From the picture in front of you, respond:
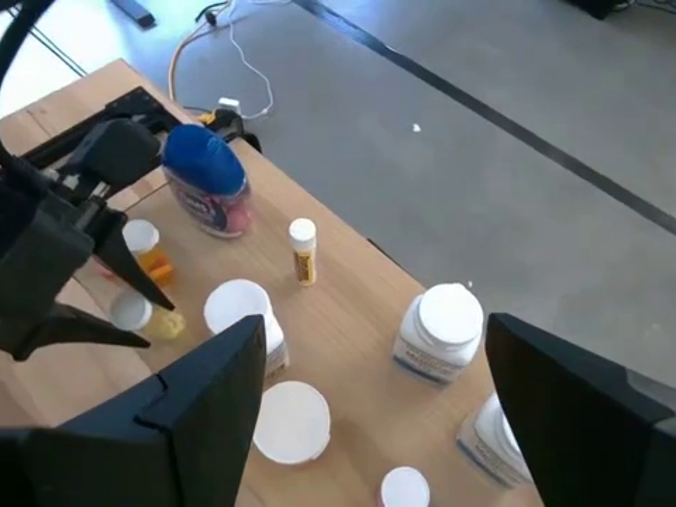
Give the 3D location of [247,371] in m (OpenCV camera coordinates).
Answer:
(-0.018, 0.023, 0.088)

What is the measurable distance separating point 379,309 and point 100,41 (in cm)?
228.9

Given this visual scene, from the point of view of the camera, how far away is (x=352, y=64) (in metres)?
2.02

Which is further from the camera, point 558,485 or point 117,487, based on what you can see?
point 558,485

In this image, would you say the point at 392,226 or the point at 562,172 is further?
the point at 562,172

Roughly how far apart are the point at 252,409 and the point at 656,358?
1655 millimetres

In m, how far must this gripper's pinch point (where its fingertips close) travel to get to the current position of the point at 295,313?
0.25

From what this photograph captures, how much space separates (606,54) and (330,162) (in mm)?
1447

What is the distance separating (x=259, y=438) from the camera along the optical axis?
0.25 meters

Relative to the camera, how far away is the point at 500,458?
25.6cm

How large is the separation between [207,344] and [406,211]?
156.9 cm

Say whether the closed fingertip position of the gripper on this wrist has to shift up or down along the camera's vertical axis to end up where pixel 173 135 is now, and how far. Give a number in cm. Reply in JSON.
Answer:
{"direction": "up", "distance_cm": 10.2}

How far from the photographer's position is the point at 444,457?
310 mm

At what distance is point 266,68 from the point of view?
78.62 inches

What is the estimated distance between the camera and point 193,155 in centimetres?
32.1

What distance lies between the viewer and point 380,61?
2032 millimetres

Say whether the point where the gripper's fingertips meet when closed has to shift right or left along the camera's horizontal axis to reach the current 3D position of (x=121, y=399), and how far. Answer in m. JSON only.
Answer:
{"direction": "left", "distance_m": 0.043}

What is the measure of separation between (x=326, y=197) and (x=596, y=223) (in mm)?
975

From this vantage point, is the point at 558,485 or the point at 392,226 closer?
the point at 558,485

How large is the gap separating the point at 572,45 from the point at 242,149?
223.3 cm

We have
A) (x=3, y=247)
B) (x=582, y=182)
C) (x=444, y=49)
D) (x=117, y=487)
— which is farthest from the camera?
(x=444, y=49)

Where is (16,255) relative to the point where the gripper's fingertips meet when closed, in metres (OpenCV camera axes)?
(-0.155, -0.017, 0.093)

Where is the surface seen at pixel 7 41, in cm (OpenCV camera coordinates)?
(-13.2, -8.4, 18.0)

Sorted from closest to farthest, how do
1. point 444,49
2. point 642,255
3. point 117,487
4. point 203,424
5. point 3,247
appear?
point 117,487 < point 203,424 < point 3,247 < point 642,255 < point 444,49

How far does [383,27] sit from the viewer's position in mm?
2156

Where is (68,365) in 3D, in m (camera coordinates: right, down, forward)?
(-0.286, 0.119, 0.481)

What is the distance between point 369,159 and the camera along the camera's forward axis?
1.74 m
